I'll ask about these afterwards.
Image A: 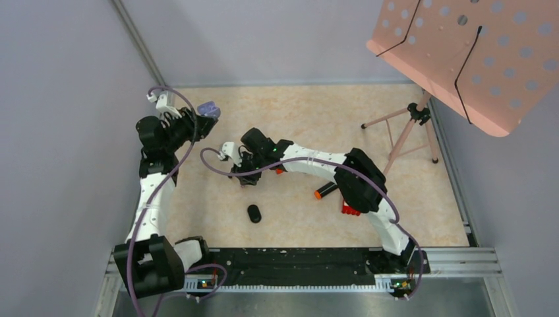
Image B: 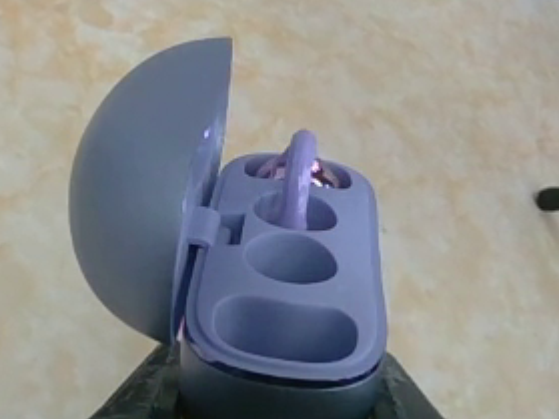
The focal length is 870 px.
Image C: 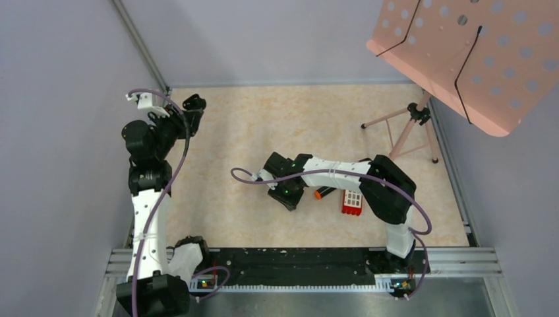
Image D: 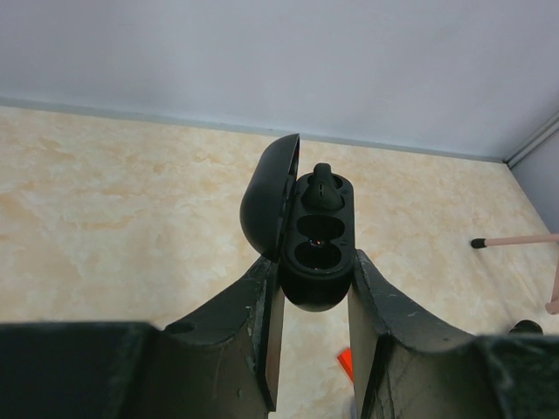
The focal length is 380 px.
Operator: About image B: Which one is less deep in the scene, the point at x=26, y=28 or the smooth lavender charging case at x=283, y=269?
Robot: The smooth lavender charging case at x=283, y=269.
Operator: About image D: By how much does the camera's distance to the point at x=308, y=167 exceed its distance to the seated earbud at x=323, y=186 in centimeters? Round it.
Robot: 53 centimeters.
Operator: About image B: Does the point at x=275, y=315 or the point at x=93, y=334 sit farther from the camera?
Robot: The point at x=93, y=334.
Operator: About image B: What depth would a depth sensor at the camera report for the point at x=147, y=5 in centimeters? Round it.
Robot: 57 centimeters.
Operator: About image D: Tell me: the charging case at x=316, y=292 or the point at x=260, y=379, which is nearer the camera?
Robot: The point at x=260, y=379.
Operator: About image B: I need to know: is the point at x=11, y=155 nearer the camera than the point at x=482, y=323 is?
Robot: Yes.
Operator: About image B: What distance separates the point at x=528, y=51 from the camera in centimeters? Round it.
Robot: 82 centimeters.
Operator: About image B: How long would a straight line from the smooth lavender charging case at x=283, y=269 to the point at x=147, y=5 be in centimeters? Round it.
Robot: 47 centimeters.
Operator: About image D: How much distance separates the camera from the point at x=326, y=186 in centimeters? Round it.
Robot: 14 centimeters.
